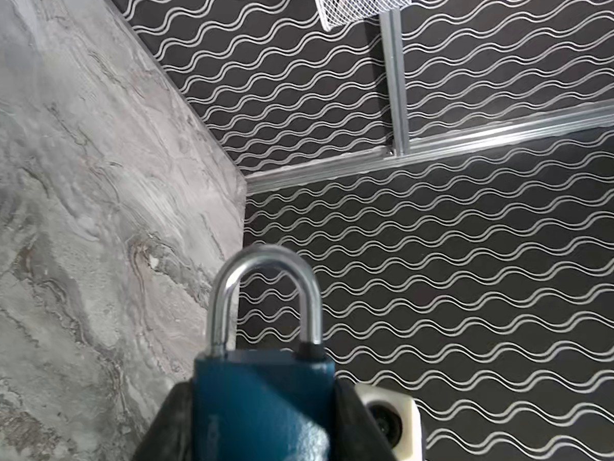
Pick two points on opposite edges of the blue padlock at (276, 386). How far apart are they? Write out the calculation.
Physical size ≈ 3.5 cm
Opposite edges: (192, 386), (333, 386)
Apparent size = 333 − 192 = 141 px
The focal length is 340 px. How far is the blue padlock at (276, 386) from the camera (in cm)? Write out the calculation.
Distance = focal length × physical size / apparent size = 340 × 3.5 / 141 = 8.4 cm
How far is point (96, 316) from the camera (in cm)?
41.8
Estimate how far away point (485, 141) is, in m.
0.751
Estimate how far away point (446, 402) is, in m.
0.570
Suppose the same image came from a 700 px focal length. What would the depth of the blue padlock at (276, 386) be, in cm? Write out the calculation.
Distance = focal length × physical size / apparent size = 700 × 3.5 / 141 = 17.4 cm
